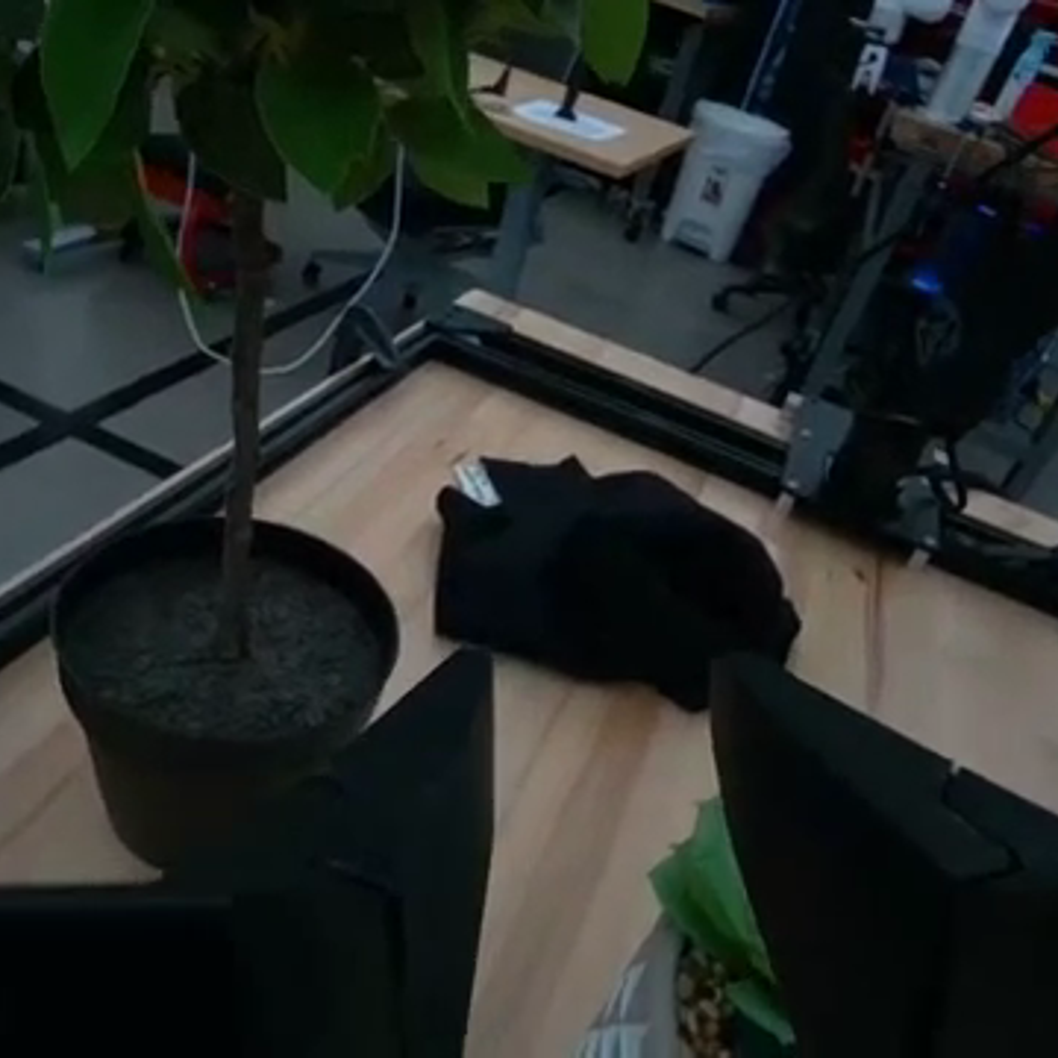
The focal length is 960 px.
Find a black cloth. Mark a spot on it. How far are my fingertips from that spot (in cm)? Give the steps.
Where the fingertips would meet: pixel (609, 705), depth ~ 11.0 cm
Black cloth: pixel (603, 577), depth ~ 50.7 cm
Ahead = object depth - fingertip depth = 50.7 - 11.0 = 39.7 cm
Right of the fingertips ~ 3.4 cm
Down from the fingertips ~ 0.1 cm
Distance = sqrt(ahead**2 + right**2 + down**2) = sqrt(39.7**2 + 3.4**2 + 0.1**2) = 39.8 cm
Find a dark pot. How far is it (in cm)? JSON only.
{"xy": [183, 780], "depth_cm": 31.1}
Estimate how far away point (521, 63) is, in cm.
280.0
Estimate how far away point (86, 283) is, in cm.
277.1
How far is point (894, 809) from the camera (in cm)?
6.7
